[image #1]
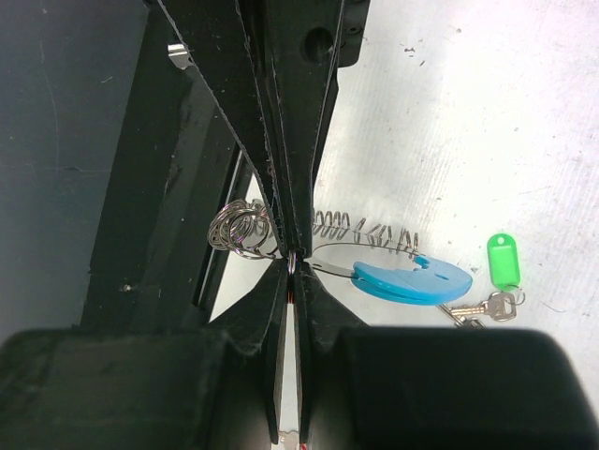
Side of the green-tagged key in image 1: right.
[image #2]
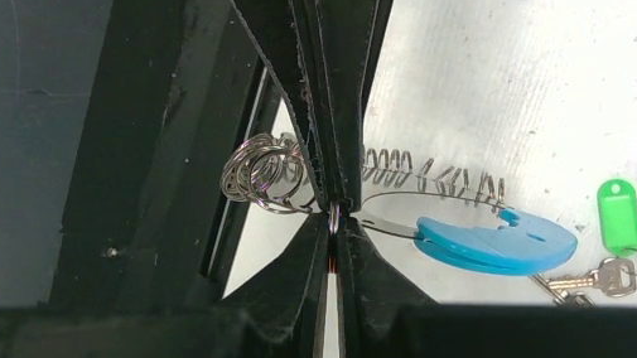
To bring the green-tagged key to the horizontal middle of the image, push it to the left.
